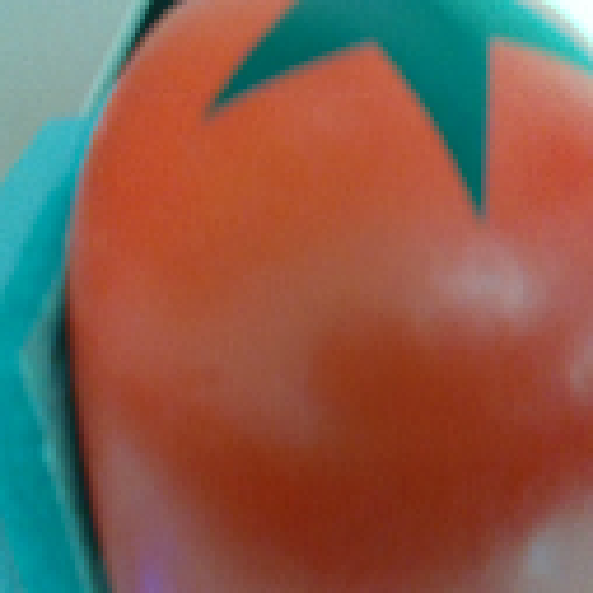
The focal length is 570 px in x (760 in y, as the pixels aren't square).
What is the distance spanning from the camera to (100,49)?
0.490ft

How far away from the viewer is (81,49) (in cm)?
14.9

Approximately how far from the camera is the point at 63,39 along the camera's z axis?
0.486 feet

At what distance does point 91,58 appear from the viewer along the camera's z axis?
15.0cm
